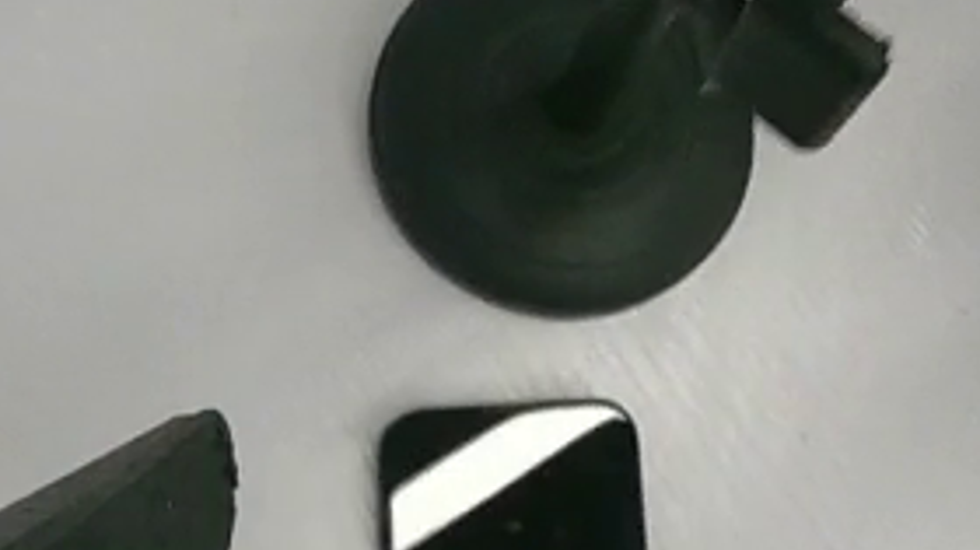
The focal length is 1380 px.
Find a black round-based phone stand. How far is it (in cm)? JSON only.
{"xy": [554, 222], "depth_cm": 38.2}
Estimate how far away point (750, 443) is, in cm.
39.8
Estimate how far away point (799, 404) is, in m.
0.40
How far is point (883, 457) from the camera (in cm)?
40.8
